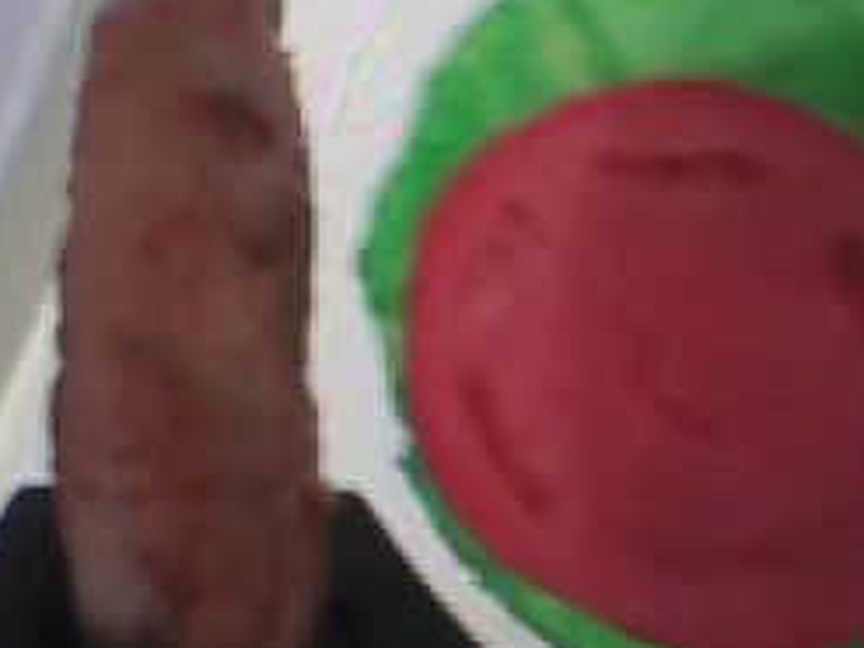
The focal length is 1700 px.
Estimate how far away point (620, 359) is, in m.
0.241
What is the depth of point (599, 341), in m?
0.242
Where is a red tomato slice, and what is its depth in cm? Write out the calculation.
Location: (711, 366)
Endpoints: (633, 635), (788, 107)
Apparent size = √((788 - 633)² + (635 - 107)²) = 550 px
True size ≈ 7.7 cm
Distance = focal length · true size / apparent size = 1700 · 7.7 / 550 = 23.8 cm
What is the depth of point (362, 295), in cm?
29.2
